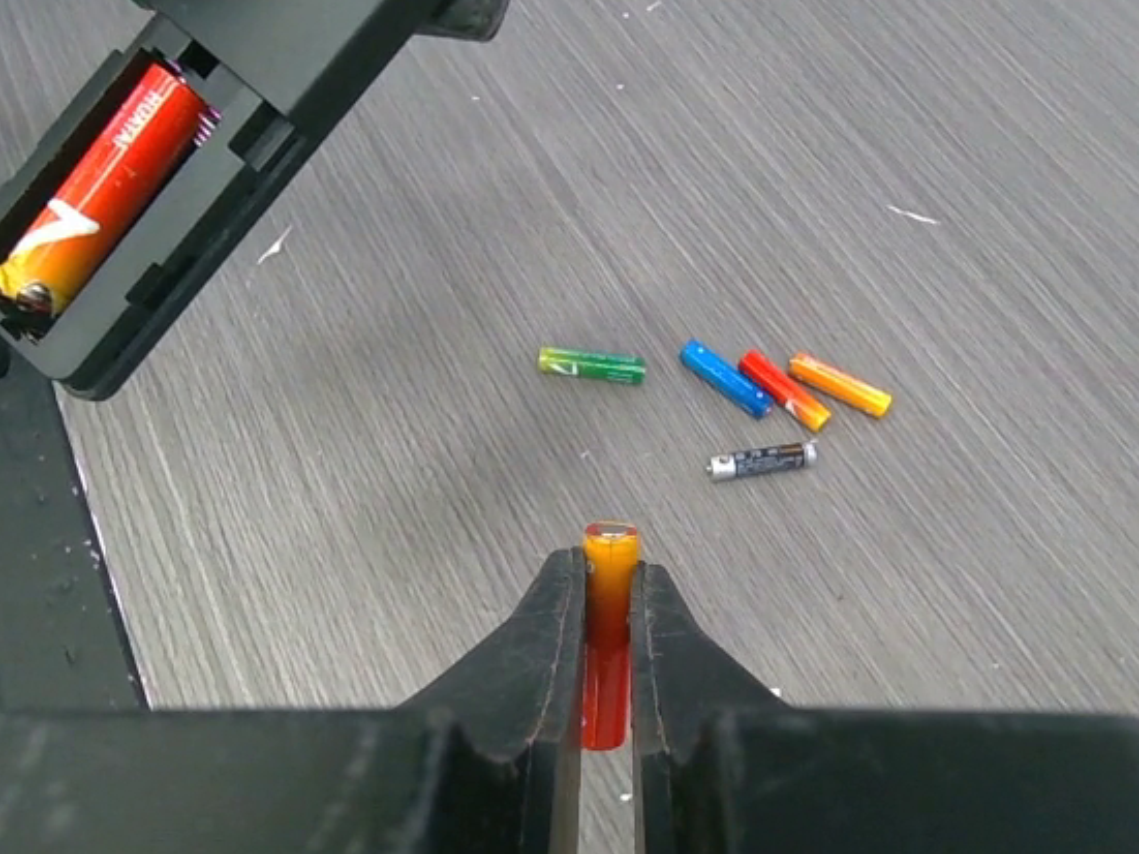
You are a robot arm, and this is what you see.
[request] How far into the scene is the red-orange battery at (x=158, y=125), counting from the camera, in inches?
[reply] 4.9 in.
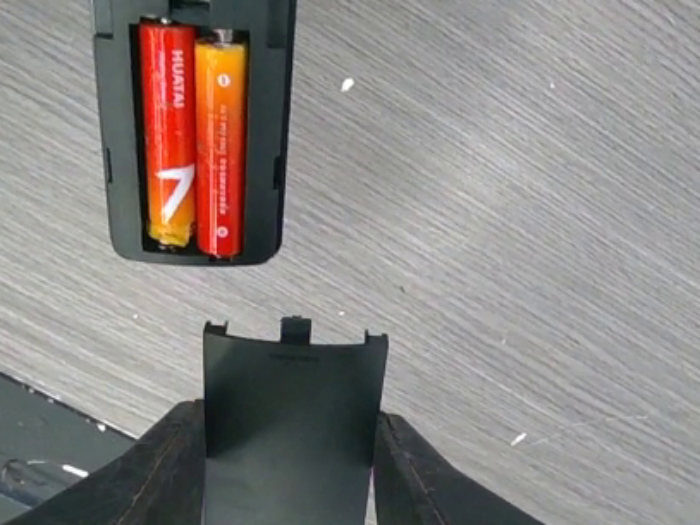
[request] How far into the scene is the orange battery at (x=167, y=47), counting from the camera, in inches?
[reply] 4.7 in.
